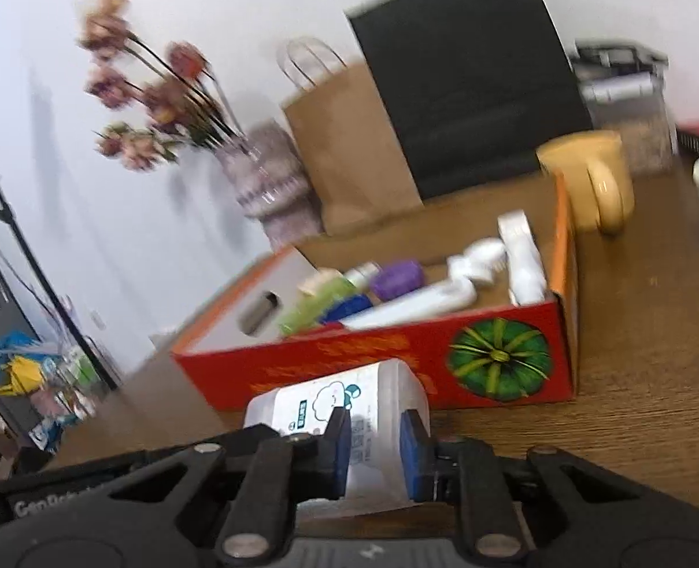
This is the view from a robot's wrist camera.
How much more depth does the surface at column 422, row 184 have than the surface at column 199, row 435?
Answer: 223 millimeters
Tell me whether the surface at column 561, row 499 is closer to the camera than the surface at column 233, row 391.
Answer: yes
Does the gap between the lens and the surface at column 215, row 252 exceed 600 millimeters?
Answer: yes
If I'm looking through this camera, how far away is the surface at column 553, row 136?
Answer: 468 millimeters
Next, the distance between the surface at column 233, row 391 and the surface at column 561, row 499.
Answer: 326 millimeters
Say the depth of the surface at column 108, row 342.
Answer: 1699 millimeters
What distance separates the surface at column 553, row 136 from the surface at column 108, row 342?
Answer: 1863 millimeters
